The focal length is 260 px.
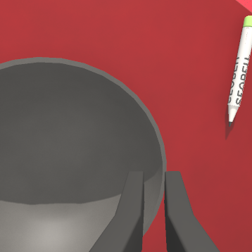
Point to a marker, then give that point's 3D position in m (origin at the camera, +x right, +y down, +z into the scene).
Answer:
(241,65), at (0.107, -0.055, 0.223)

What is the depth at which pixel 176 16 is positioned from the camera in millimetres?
219

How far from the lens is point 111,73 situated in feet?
0.709

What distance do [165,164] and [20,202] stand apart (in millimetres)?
118

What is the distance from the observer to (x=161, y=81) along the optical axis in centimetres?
22.4

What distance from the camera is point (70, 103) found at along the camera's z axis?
0.204m

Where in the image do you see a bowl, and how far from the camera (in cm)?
[30,169], 21.1 cm

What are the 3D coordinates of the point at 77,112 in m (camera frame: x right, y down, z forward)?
(-0.037, -0.011, 0.209)

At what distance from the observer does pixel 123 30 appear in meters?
0.213

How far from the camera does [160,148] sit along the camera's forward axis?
0.582 ft

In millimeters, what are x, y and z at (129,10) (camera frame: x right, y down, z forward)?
(4, -95, 212)

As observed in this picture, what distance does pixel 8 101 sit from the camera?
7.37 inches

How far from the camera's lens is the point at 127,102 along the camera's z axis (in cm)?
18.1
